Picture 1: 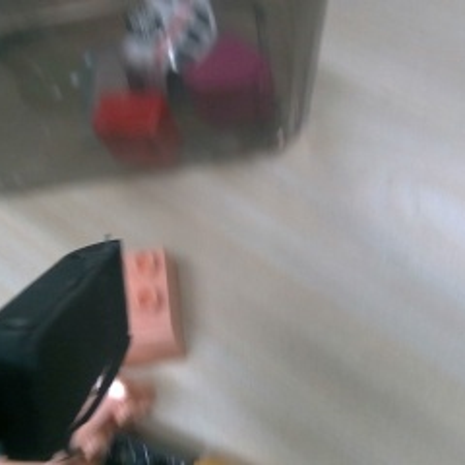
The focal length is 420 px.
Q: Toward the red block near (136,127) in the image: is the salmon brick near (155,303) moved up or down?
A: Up
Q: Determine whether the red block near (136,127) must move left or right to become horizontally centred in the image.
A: Right
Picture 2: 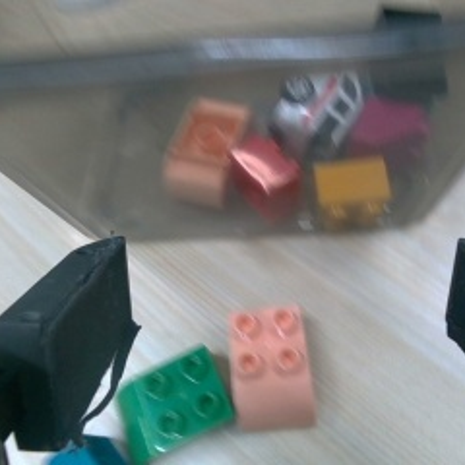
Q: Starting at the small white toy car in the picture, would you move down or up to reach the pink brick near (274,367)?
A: Down
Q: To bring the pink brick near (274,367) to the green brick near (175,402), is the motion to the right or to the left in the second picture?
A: Left
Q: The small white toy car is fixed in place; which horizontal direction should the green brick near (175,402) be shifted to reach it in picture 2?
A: Right
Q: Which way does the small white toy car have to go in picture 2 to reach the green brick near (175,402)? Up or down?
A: Down
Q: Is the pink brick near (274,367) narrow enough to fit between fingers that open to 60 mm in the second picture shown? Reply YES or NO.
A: YES
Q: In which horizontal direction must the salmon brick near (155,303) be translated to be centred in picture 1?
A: Right
